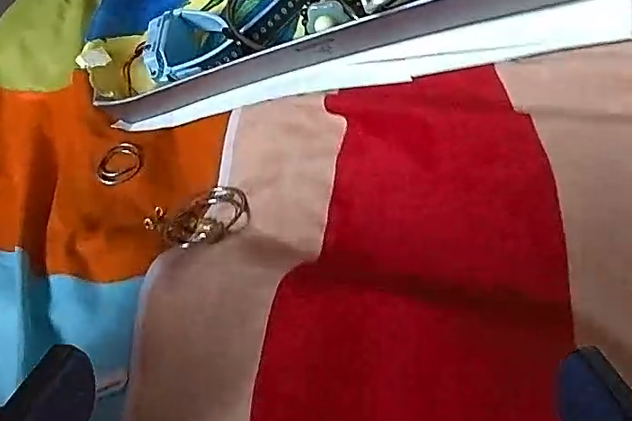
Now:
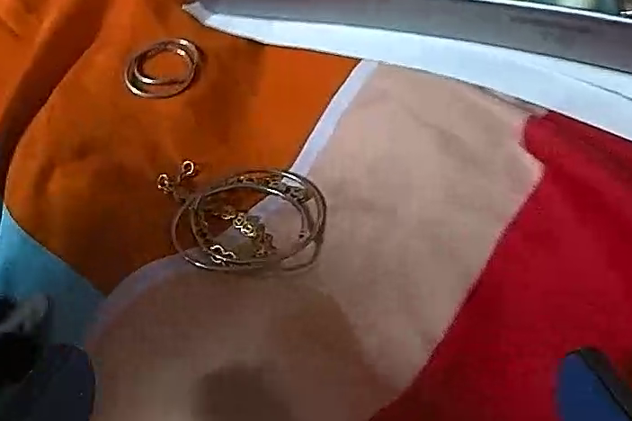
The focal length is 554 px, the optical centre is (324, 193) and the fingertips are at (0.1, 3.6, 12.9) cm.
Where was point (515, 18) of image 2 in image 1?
[298, 50]
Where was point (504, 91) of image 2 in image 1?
[312, 90]
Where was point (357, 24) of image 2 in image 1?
[221, 92]
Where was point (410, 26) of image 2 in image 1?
[250, 80]
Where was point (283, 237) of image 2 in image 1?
[227, 218]
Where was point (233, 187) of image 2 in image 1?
[189, 209]
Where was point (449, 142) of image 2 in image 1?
[294, 130]
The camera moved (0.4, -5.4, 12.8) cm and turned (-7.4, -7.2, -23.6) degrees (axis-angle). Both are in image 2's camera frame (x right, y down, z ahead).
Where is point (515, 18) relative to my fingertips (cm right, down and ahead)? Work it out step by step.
Match in image 1: (298, 50)
Lens distortion: too large to triangulate
Depth by eye ≈ 15.0 cm
Right of the camera ≈ 5.6 cm
Down from the camera ≈ -5.1 cm
From the fingertips = (right, down, depth) − fingertips = (5.6, -5.1, 15.0) − (0.1, 3.6, 12.9) = (5.5, -8.7, 2.1) cm
Between the fingers? no
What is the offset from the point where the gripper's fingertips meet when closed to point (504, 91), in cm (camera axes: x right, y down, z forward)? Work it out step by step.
Match in image 1: (312, 90)
Lens distortion: too large to triangulate
Depth by eye ≈ 17.5 cm
Right of the camera ≈ 6.0 cm
Down from the camera ≈ -3.4 cm
From the fingertips = (right, down, depth) − fingertips = (6.0, -3.4, 17.5) − (0.1, 3.6, 12.9) = (5.9, -7.0, 4.6) cm
Between the fingers? no
